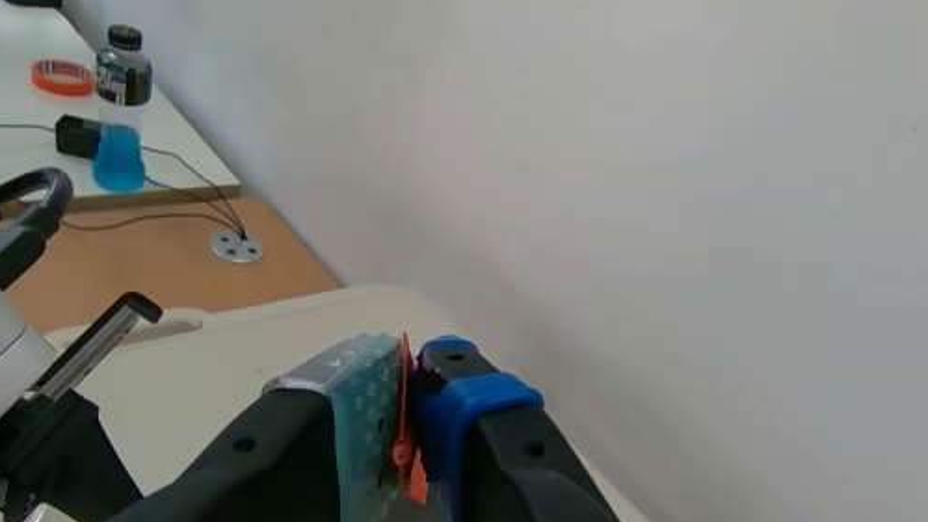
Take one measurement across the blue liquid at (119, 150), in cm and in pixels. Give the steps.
Real size ≈ 9.0 cm
Endpoints: (119, 125), (119, 190)
Size in pixels = 190 − 125 = 65 px
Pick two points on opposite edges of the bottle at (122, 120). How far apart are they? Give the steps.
Real size ≈ 22.4 cm
Endpoints: (121, 190), (124, 25)
Size in pixels = √((124 − 121)² + (190 − 25)²) = 165 px
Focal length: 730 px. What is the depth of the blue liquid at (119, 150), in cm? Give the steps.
Depth = focal length × real size / size in pixels = 730 × 9.0 / 65 = 101.1 cm
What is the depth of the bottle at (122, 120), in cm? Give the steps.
Depth = focal length × real size / size in pixels = 730 × 22.4 / 165 = 99.1 cm
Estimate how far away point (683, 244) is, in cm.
65.3
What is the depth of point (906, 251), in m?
0.525
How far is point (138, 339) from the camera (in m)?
0.564
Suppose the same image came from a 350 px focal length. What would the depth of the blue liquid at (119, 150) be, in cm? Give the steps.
Depth = focal length × real size / size in pixels = 350 × 9.0 / 65 = 48.5 cm
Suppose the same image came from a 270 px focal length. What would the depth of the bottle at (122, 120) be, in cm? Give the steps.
Depth = focal length × real size / size in pixels = 270 × 22.4 / 165 = 36.7 cm
